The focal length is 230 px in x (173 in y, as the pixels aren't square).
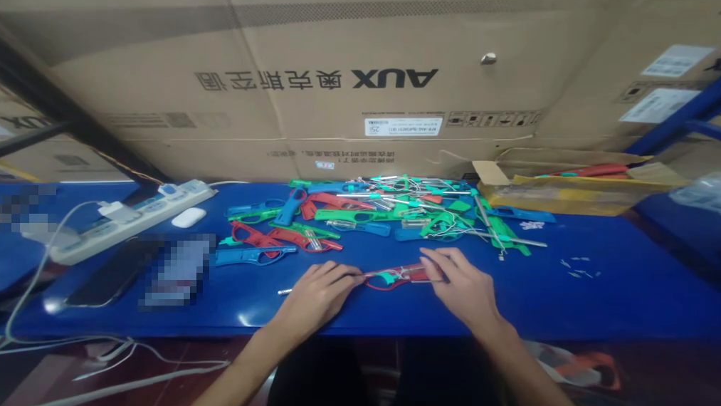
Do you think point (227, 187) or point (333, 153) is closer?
point (333, 153)

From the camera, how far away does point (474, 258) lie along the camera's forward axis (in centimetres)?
43.4

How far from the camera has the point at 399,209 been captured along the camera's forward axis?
50.1 centimetres

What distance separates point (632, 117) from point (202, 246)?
877 mm

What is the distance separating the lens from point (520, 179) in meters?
0.418

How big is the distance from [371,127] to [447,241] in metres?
0.327

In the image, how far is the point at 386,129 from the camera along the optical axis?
0.425 meters

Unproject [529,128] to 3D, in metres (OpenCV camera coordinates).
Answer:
(0.337, -0.196, 0.428)

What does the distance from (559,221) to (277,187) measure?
2.144ft

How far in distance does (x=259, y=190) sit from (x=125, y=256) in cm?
27.1

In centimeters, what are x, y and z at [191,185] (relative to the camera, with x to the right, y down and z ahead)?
(-40.4, -5.7, 55.4)

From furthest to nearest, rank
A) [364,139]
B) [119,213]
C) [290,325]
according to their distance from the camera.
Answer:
[119,213]
[364,139]
[290,325]

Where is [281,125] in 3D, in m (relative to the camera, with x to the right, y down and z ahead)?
(-0.156, -0.202, 0.435)

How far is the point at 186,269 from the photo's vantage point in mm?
448

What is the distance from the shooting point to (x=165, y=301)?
1.216 feet

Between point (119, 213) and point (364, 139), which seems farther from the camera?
point (119, 213)

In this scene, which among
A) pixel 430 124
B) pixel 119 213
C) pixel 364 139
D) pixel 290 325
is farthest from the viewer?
pixel 119 213

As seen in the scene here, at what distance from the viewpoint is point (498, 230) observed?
0.460 m

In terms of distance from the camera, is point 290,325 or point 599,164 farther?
point 599,164

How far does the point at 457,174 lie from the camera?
55.3 cm

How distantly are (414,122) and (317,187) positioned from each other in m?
0.294

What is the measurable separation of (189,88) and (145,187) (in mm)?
392

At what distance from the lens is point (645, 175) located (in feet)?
1.511
